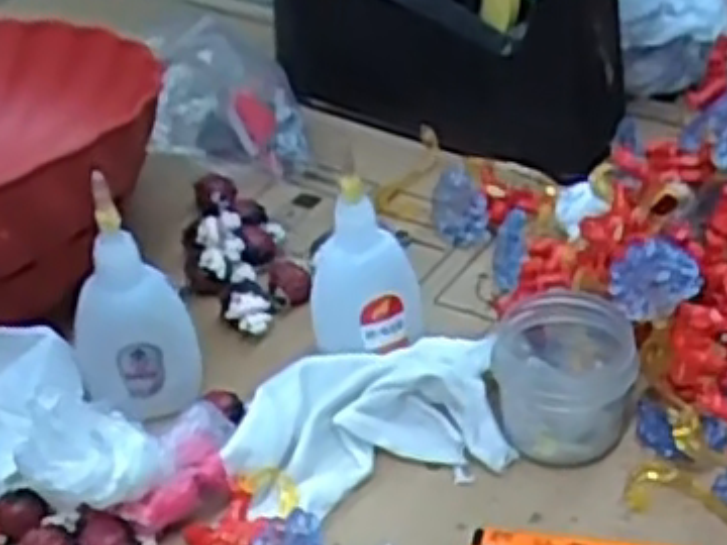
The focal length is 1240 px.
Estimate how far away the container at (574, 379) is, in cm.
48.0
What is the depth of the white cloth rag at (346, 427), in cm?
47.8
